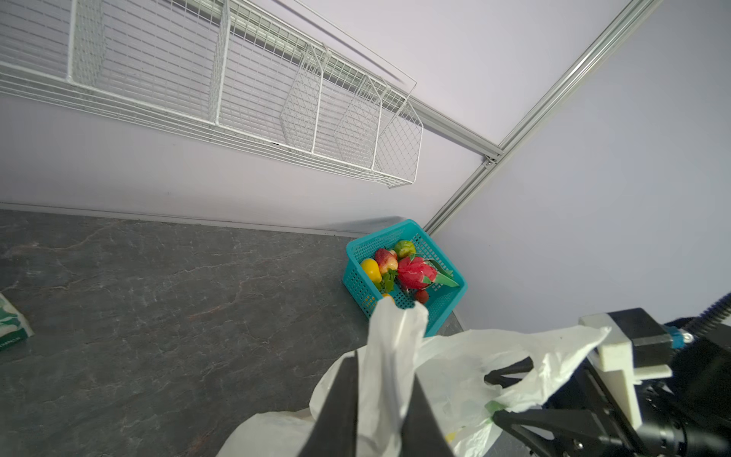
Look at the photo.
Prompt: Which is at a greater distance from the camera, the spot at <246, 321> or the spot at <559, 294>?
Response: the spot at <559, 294>

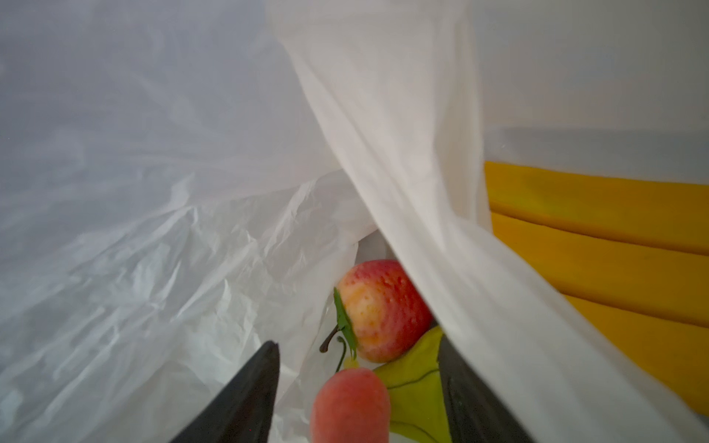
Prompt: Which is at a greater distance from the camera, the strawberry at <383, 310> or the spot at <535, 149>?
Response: the spot at <535, 149>

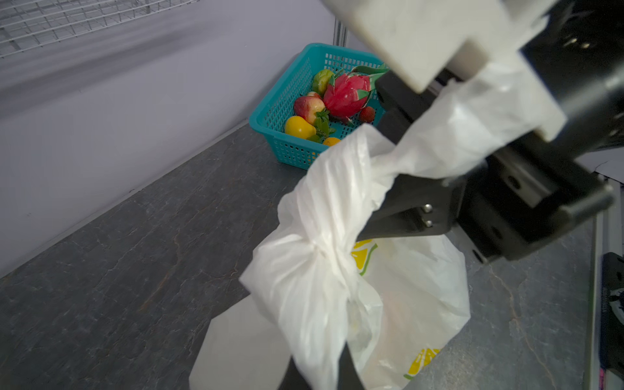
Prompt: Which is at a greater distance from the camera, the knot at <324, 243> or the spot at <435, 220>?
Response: the spot at <435, 220>

